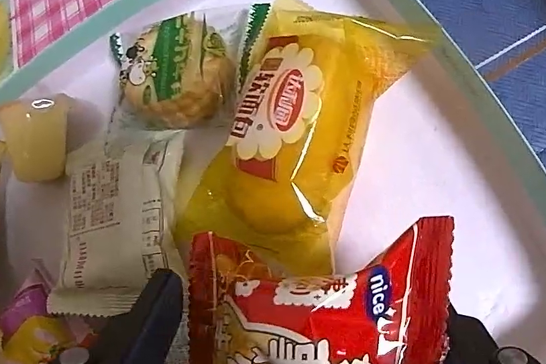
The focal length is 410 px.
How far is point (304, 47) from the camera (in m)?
0.131
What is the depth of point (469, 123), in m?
0.157
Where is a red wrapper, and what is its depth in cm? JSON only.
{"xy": [339, 357], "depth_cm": 8.7}
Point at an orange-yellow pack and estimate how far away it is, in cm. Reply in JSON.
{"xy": [276, 188], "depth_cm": 12.5}
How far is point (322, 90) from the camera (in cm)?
12.4
